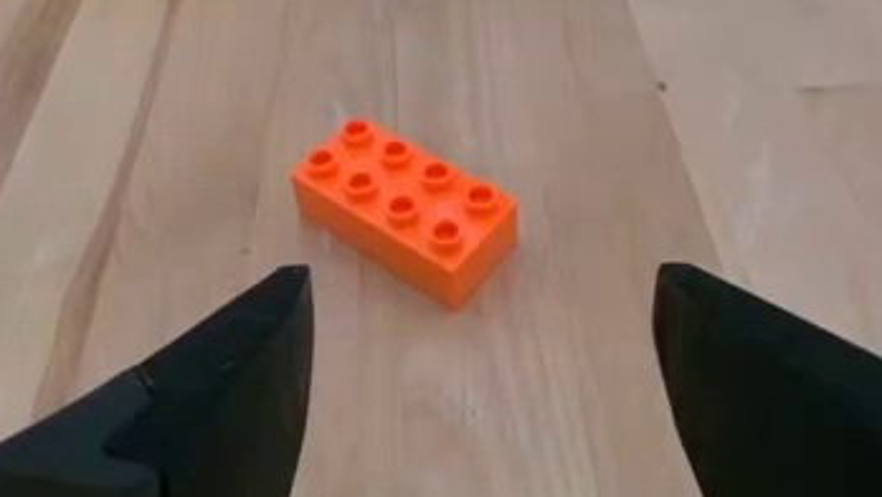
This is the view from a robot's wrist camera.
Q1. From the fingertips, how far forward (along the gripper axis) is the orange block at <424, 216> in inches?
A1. 4.5 inches

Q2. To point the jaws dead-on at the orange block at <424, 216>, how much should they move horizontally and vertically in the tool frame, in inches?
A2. left 0.1 inches and down 1.6 inches

